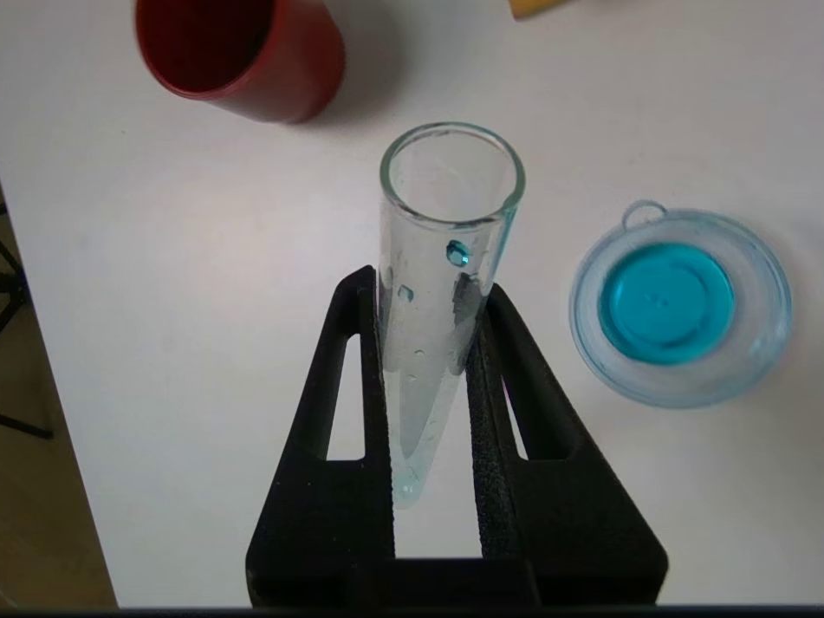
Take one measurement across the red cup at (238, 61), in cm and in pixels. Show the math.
Physical size ≈ 10.7 cm
Endpoints: (145, 61), (343, 61)
Size in the image = 343 - 145 = 198 px
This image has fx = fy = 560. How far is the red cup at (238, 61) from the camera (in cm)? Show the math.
Depth = focal length × physical size / size in the image = 560 × 10.7 / 198 = 30.3 cm
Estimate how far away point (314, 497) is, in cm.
7.8
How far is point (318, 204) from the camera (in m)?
0.346
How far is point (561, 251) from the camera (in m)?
0.302
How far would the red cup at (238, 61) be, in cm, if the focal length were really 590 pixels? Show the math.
Depth = focal length × physical size / size in the image = 590 × 10.7 / 198 = 31.9 cm
